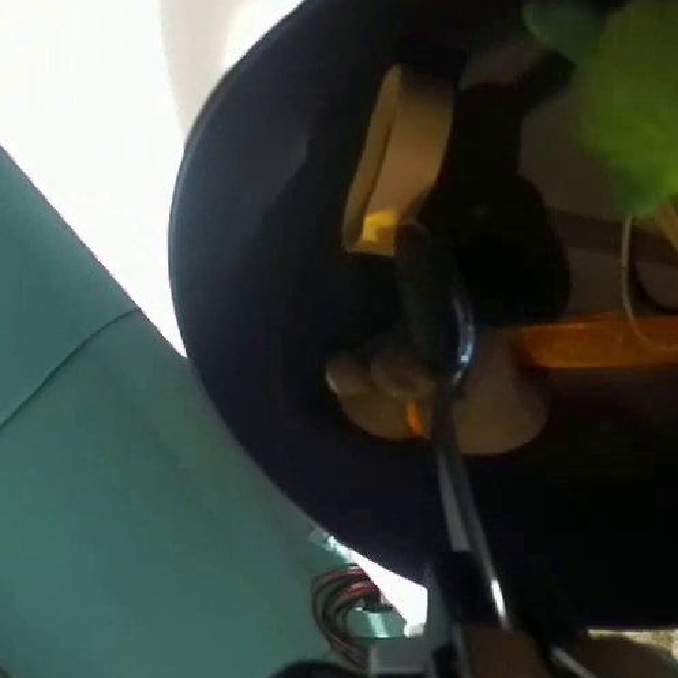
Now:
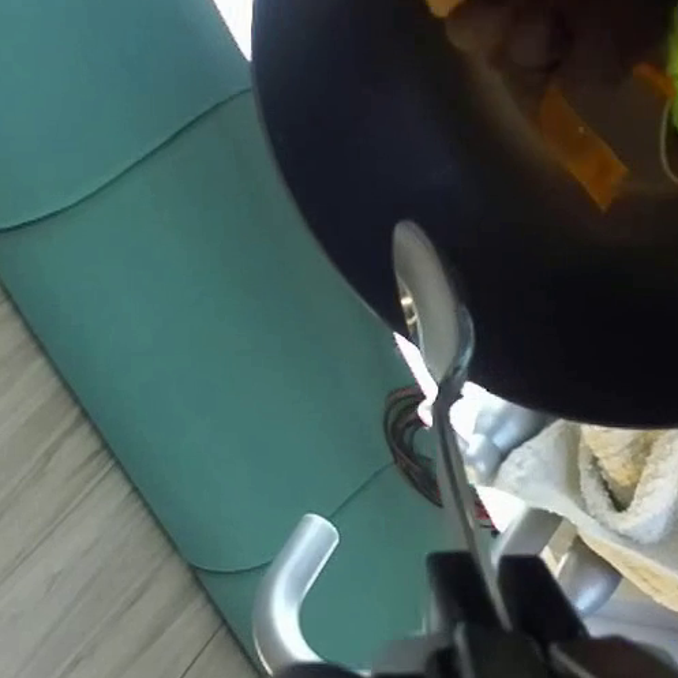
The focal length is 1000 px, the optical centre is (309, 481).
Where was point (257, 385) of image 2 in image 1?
[179, 604]
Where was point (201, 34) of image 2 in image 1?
[57, 279]
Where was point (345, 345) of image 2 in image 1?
[260, 544]
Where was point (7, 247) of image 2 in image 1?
out of view
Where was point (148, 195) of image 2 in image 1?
[32, 441]
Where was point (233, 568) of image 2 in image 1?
out of view
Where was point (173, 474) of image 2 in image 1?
out of view
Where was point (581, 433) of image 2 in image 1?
hidden
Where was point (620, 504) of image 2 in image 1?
out of view
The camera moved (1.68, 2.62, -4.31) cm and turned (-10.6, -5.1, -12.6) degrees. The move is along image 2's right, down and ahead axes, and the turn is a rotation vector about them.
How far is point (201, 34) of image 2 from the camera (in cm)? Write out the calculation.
Match in image 1: (57, 279)
Lens distortion: small
Corrected for the turn = (57, 279) rotated by (10.6, 5.1, 12.6) degrees = (210, 39)
Shift in x = 210 - 201 = 9 px, too small to triangulate
Depth ≈ 141.2 cm
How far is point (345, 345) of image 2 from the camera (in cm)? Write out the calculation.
Match in image 1: (260, 544)
Lens distortion: small
Corrected for the turn = (260, 544) rotated by (10.6, 5.1, 12.6) degrees = (356, 357)
Shift in y = 357 - 345 = 12 px
Pixels from centre = 357 - 481 = -124 px
Depth = (focal length × move down - pixels from centre × move ahead) / shift = (1000 × 2.62 - (-124) × (-4.31)) / 12 = (2620 - 534.44) / 12 = 2085.56 / 12 = 173.8 cm
